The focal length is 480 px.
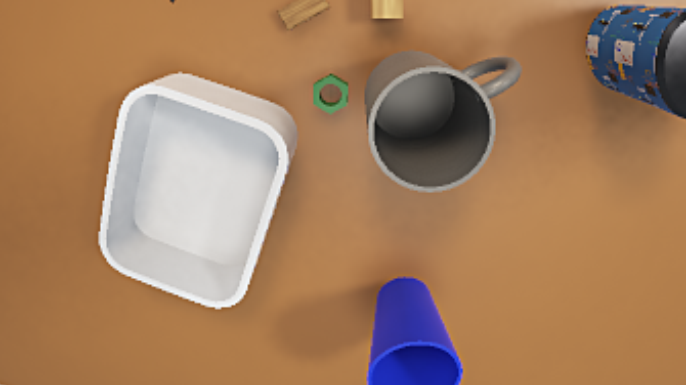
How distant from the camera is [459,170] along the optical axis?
0.927ft

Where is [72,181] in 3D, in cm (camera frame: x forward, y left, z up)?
(39.7, 25.3, 1.1)

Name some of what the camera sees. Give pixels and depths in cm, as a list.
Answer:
- block (304, 9): 33.2 cm
- cube (386, 3): 31.7 cm
- nut (330, 105): 35.7 cm
- bin (193, 187): 39.3 cm
- can (664, 58): 23.9 cm
- cup (416, 365): 38.6 cm

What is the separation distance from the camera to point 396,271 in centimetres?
42.2

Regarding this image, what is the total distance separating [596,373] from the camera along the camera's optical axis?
0.470m

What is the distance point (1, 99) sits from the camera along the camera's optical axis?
0.368 m

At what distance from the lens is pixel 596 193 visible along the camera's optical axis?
1.277 ft

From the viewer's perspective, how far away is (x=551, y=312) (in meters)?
0.437

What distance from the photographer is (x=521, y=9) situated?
0.335 metres

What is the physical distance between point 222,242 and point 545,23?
12.99 inches

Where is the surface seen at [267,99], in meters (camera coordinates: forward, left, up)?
(0.367, 0.060, 0.073)

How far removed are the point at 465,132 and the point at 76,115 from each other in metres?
0.326

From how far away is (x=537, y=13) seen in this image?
335 mm

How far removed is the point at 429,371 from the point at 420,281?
8.5cm

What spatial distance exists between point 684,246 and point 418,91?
33.2cm
